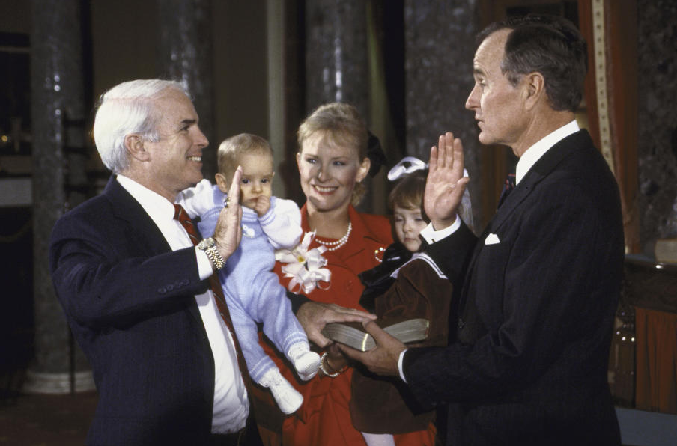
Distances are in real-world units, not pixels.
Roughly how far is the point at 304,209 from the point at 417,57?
991 mm

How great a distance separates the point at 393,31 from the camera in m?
4.85

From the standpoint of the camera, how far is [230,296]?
2362mm

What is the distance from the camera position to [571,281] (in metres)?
1.72

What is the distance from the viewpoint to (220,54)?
4831 mm

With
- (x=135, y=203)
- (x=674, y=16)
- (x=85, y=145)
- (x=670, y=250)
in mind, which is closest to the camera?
(x=135, y=203)

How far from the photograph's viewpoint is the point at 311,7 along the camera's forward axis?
320cm

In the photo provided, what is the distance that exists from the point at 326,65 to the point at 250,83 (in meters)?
1.51

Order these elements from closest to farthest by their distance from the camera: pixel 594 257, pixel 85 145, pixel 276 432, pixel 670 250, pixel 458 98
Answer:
pixel 594 257
pixel 276 432
pixel 458 98
pixel 670 250
pixel 85 145

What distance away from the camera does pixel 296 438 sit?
238 cm

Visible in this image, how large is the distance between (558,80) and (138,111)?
124 centimetres

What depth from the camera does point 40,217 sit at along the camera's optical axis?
5.53 meters

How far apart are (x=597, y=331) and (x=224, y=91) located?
356 centimetres

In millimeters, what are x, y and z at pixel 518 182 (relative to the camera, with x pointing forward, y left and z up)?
(1941, -515, 117)

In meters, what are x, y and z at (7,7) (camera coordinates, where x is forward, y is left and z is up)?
(7.17, 3.46, 2.26)

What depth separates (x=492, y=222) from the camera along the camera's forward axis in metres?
1.95

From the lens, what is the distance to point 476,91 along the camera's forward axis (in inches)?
80.8

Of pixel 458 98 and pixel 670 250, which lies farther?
pixel 670 250

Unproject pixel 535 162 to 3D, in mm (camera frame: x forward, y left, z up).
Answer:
(1911, -553, 172)

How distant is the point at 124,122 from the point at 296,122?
7.39 ft

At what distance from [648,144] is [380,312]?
333cm

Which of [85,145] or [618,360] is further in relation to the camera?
[85,145]

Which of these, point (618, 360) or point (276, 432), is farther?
point (618, 360)
